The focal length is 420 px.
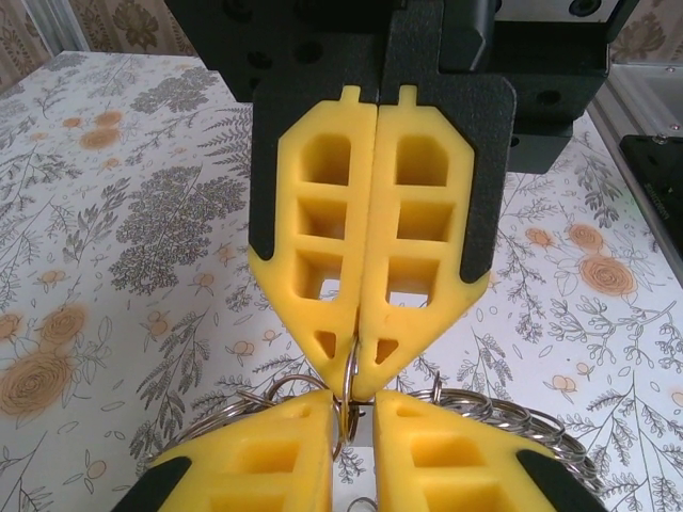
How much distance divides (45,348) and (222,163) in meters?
0.219

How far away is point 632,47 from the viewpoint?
55.4 cm

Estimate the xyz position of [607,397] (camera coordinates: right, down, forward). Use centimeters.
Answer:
(15.8, 8.5, 24.8)

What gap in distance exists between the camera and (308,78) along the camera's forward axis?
87 mm

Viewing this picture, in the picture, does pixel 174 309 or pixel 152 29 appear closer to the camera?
pixel 174 309

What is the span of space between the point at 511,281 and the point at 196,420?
23.4cm

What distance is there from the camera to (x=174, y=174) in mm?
398

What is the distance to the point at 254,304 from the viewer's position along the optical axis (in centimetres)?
29.5

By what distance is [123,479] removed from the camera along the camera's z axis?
0.719 feet

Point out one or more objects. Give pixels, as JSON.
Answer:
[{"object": "keyring", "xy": [348, 390]}]

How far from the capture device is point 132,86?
0.519 m

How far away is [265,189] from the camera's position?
89mm

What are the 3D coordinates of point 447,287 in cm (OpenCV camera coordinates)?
(2.1, 0.6, 8.4)

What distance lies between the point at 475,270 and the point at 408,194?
2.0 cm

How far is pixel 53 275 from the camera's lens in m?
0.313

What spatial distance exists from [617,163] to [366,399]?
0.431 meters

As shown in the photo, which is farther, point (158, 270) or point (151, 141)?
point (151, 141)

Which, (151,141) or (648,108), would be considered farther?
(648,108)
